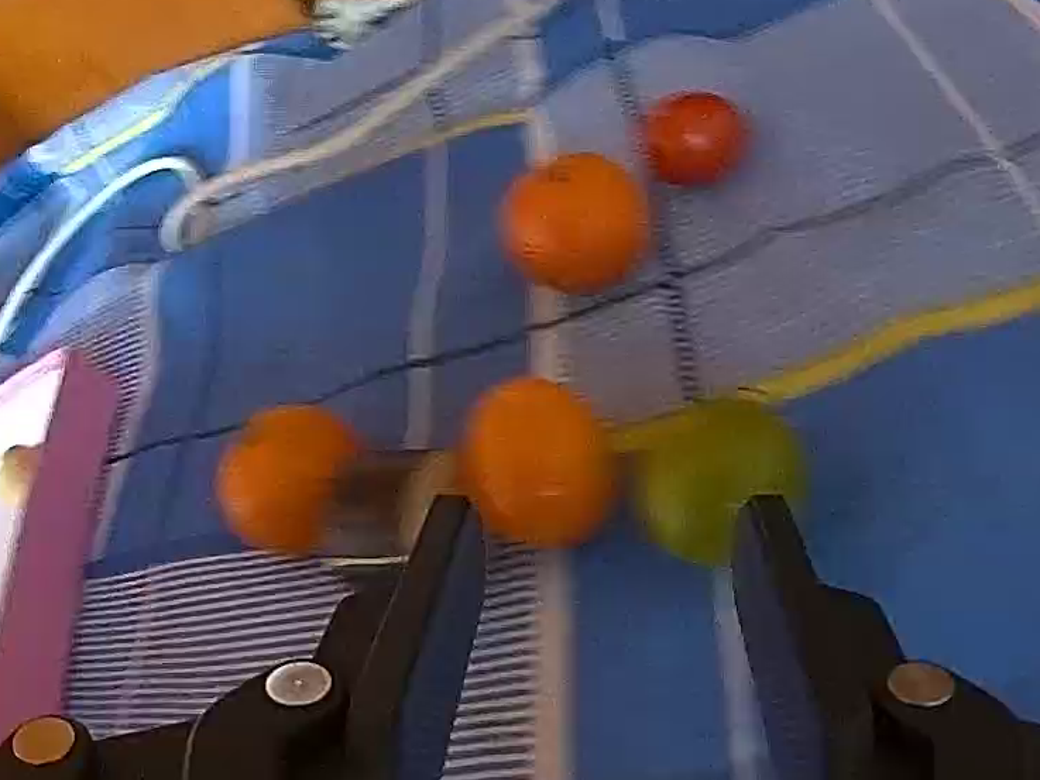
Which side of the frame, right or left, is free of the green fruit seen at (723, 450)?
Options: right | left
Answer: left
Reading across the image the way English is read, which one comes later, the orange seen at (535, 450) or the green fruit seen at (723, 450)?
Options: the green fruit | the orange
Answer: the green fruit
